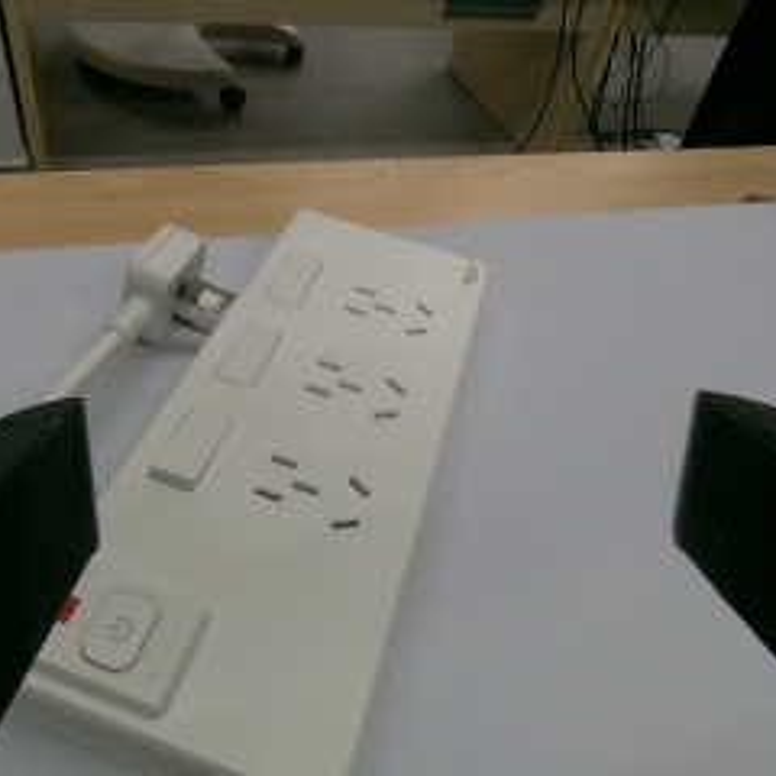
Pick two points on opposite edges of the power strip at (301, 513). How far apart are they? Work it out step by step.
Actual size ~ 8.4 cm
Opposite edges: (127, 462), (413, 546)
Size in pixels = sqrt((413 - 127)**2 + (546 - 462)**2) = 298 px
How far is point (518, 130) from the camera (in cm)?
169.9
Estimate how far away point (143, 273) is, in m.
0.247
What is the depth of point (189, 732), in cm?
15.5
